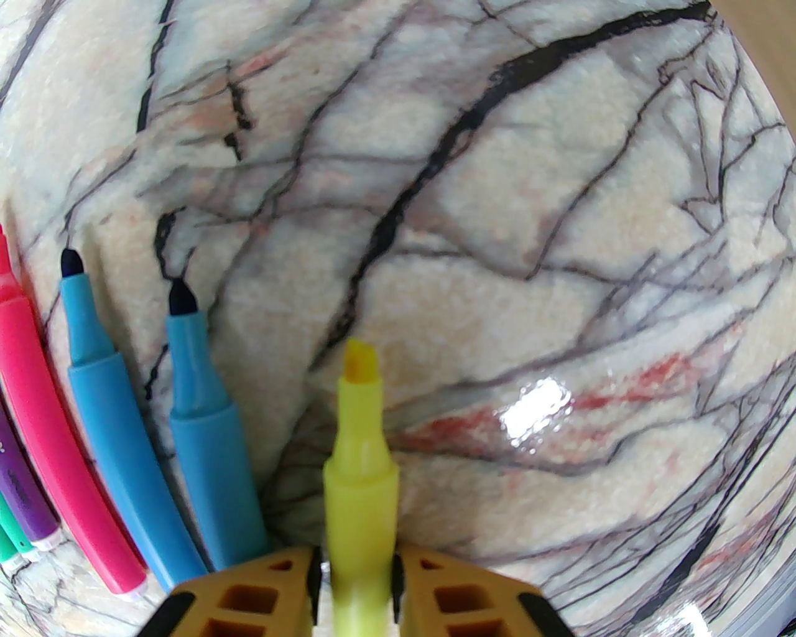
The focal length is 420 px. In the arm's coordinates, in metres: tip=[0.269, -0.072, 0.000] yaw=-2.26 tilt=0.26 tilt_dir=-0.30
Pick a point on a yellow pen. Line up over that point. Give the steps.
Yellow pen: at (360, 472)
Where the gripper would land: (367, 530)
Offset right in the image ≈ -0.001 m
Offset up in the image ≈ 0.026 m
Image right, in the arm's axes = (cos(yaw), sin(yaw)) = (cos(-2.26), sin(-2.26)) = (-0.636, -0.772)
Image up, in the arm's axes = (-sin(yaw), cos(yaw)) = (0.772, -0.636)
Move = offset right × image right + offset up × image up = -0.001 × (-0.636, -0.772) + 0.026 × (0.772, -0.636) = (0.021, -0.016) m
New position = tip + move = (0.269, -0.072) + (0.021, -0.016) = (0.290, -0.088) m
Length of the move = √(0.021² + (-0.016)²) = 0.026 m
Lined up before the move (within 0.02 m)? 0.026 ≥ 0.02, so no
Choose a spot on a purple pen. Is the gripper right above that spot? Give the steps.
Purple pen: at (28, 505)
Where the gripper would land: (367, 530)
Offset right in the image ≈ -0.114 m
Offset up in the image ≈ -0.012 m (measured in the arm's xy plane; from this camera angle, the point appears above the landing spot)
Image right, in the arm's axes = (cos(yaw), sin(yaw)) = (cos(-2.26), sin(-2.26)) = (-0.636, -0.772)
Image up, in the arm's axes = (-sin(yaw), cos(yaw)) = (0.772, -0.636)
Move = offset right × image right + offset up × image up = -0.114 × (-0.636, -0.772) + (-0.012) × (0.772, -0.636) = (0.063, 0.096) m
New position = tip + move = (0.269, -0.072) + (0.063, 0.096) = (0.332, 0.024) m
Length of the move = √(0.063² + 0.096²) = 0.115 m
Lined up (within 0.02 m)? 0.115 ≥ 0.02, so no
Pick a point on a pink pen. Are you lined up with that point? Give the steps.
Pink pen: at (56, 456)
Where the gripper would land: (367, 530)
Offset right in the image ≈ -0.084 m
Offset up in the image ≈ 0.014 m
Image right, in the arm's axes = (cos(yaw), sin(yaw)) = (cos(-2.26), sin(-2.26)) = (-0.636, -0.772)
Image up, in the arm's axes = (-sin(yaw), cos(yaw)) = (0.772, -0.636)
Move = offset right × image right + offset up × image up = -0.084 × (-0.636, -0.772) + 0.014 × (0.772, -0.636) = (0.064, 0.056) m
New position = tip + move = (0.269, -0.072) + (0.064, 0.056) = (0.333, -0.016) m
Length of the move = √(0.064² + 0.056²) = 0.085 m
Lined up (within 0.02 m)? 0.085 ≥ 0.02, so no
